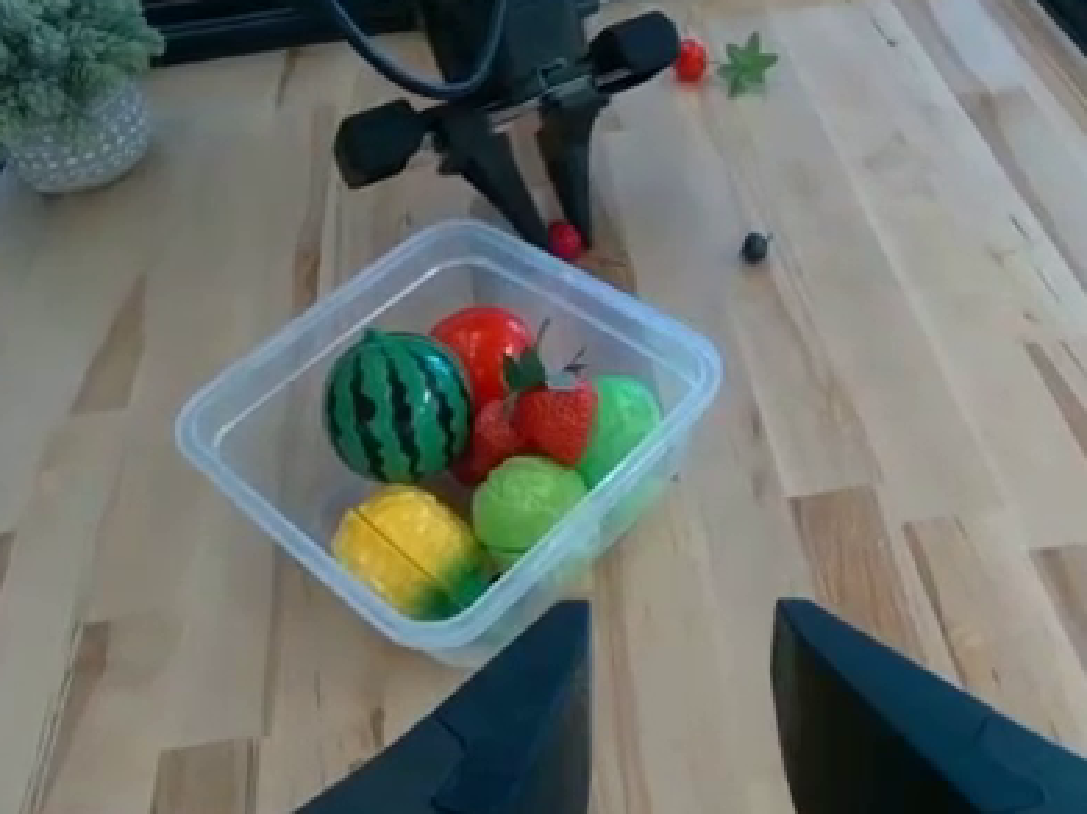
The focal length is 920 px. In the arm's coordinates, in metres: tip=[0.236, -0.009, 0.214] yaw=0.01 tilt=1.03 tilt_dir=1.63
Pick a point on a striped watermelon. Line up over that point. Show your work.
Striped watermelon: at (398, 407)
Going straight down, the gripper lands: below the image
Gap right in the image ≈ -0.112 m
Gap up in the image ≈ 0.199 m
Image right, in the arm's axes = (cos(yaw), sin(yaw)) = (cos(0.01), sin(0.01)) = (1.000, 0.010)
Image up, in the arm's axes = (-sin(yaw), cos(yaw)) = (-0.010, 1.000)
Move = gap right × image right + gap up × image up = -0.112 × (1.000, 0.010) + 0.199 × (-0.010, 1.000) = (-0.114, 0.198) m
Goal = tip + move = (0.236, -0.009) + (-0.114, 0.198) = (0.122, 0.189) m
Length of the move = √((-0.114)² + 0.198²) = 0.228 m
Lined up already (within 0.02 m)? 0.228 ≥ 0.02, so no
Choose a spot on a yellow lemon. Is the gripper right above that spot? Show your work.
Yellow lemon: at (407, 548)
Going straight down, the gripper lands: below the image
Gap right in the image ≈ -0.109 m
Gap up in the image ≈ 0.149 m
Image right, in the arm's axes = (cos(yaw), sin(yaw)) = (cos(0.01), sin(0.01)) = (1.000, 0.010)
Image up, in the arm's axes = (-sin(yaw), cos(yaw)) = (-0.010, 1.000)
Move = gap right × image right + gap up × image up = -0.109 × (1.000, 0.010) + 0.149 × (-0.010, 1.000) = (-0.110, 0.148) m
Goal = tip + move = (0.236, -0.009) + (-0.110, 0.148) = (0.126, 0.139) m
Length of the move = √((-0.110)² + 0.148²) = 0.184 m
Lined up (within 0.02 m)? 0.184 ≥ 0.02, so no
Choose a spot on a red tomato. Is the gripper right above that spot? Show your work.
Red tomato: at (490, 348)
Going straight down, the gripper lands: below the image
Gap right in the image ≈ -0.080 m
Gap up in the image ≈ 0.238 m
Image right, in the arm's axes = (cos(yaw), sin(yaw)) = (cos(0.01), sin(0.01)) = (1.000, 0.010)
Image up, in the arm's axes = (-sin(yaw), cos(yaw)) = (-0.010, 1.000)
Move = gap right × image right + gap up × image up = -0.080 × (1.000, 0.010) + 0.238 × (-0.010, 1.000) = (-0.082, 0.237) m
Goal = tip + move = (0.236, -0.009) + (-0.082, 0.237) = (0.154, 0.228) m
Length of the move = √((-0.082)² + 0.237²) = 0.251 m
Lined up (within 0.02 m)? 0.251 ≥ 0.02, so no
